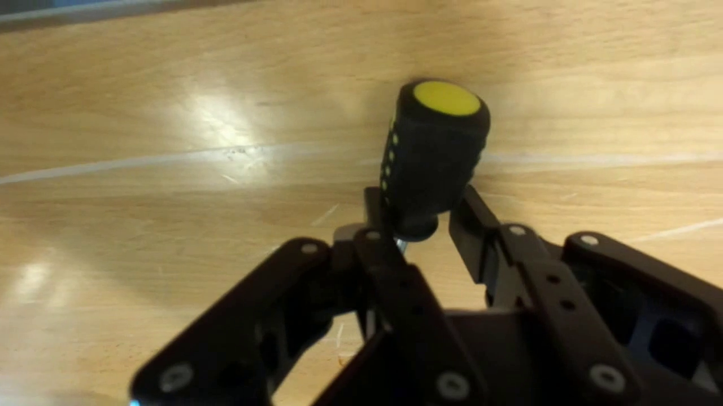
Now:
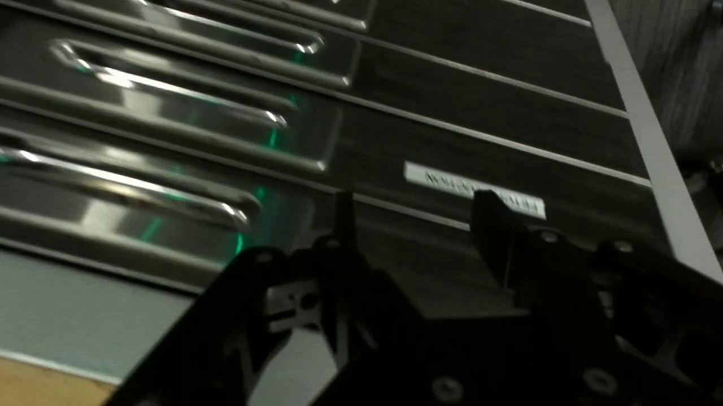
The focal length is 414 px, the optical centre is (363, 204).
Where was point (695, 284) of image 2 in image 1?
on the gripper
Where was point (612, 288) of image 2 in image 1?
on the gripper
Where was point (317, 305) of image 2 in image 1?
on the gripper
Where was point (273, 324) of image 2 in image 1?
on the gripper
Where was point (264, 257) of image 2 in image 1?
on the gripper
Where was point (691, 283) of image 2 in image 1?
on the gripper
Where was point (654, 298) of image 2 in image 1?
on the gripper
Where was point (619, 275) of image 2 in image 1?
on the gripper
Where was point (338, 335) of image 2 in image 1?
on the gripper
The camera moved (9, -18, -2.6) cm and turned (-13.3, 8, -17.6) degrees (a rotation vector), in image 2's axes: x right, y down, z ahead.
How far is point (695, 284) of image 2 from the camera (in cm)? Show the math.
Match in image 1: it moves with the camera, so can't triangulate
Estimated depth: about 10.3 cm
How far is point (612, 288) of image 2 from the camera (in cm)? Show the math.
Match in image 1: it moves with the camera, so can't triangulate
Estimated depth: about 11.7 cm
